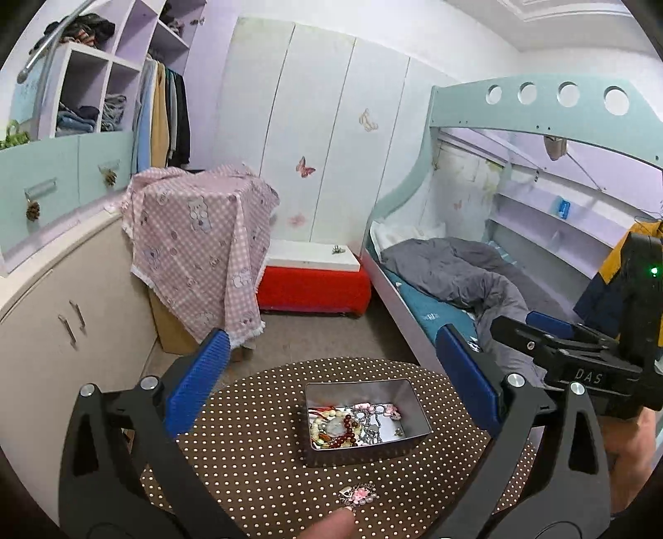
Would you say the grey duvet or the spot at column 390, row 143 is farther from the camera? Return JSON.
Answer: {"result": "spot at column 390, row 143"}
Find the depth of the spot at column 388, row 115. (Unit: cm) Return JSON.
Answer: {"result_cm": 146.7}
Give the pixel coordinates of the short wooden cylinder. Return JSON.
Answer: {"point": null}
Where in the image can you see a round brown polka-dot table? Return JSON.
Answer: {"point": [257, 439]}
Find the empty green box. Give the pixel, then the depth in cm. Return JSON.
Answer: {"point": null, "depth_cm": null}
